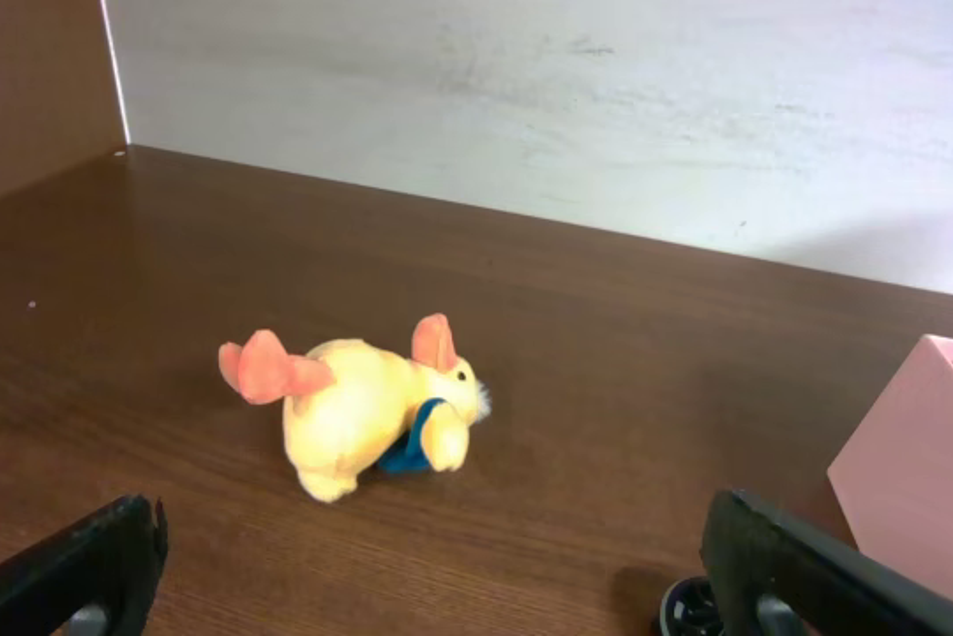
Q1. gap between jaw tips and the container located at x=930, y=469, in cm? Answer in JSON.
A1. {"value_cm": 27.7}

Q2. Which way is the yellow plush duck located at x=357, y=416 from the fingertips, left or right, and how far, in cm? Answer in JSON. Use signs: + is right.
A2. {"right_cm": -3.8}

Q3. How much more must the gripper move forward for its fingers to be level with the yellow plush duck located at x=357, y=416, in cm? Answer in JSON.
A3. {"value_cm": 15.3}

